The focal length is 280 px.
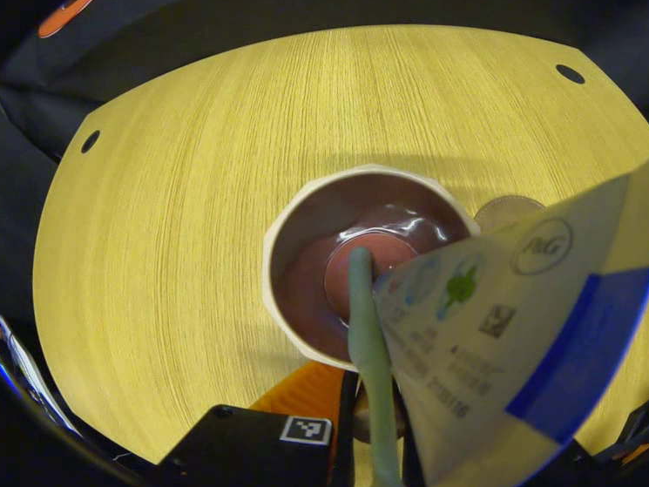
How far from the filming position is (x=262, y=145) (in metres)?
0.241

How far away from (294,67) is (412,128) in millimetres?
173

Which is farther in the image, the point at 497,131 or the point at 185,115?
the point at 185,115

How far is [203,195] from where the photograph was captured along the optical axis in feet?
0.788

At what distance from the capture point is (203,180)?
24.4 centimetres

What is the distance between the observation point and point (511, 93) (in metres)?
0.211

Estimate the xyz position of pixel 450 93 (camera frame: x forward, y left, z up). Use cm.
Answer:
(22.2, -12.0, 17.4)

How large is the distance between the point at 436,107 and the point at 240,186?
0.200 meters

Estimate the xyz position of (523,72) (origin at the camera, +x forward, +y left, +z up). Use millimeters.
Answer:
(215, -233, 245)

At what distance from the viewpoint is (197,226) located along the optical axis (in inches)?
9.18

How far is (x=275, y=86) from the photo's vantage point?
0.855ft

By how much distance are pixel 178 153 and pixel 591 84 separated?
0.565 meters

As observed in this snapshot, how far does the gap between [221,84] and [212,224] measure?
0.693 feet

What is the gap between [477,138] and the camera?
0.677 ft

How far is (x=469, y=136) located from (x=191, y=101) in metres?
0.329

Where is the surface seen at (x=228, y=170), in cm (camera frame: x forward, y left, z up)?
(24.1, 9.2, 7.5)

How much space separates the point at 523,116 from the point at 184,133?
37.1cm

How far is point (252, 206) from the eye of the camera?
0.227m

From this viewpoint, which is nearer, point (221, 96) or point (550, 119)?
point (550, 119)

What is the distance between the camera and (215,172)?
243 mm
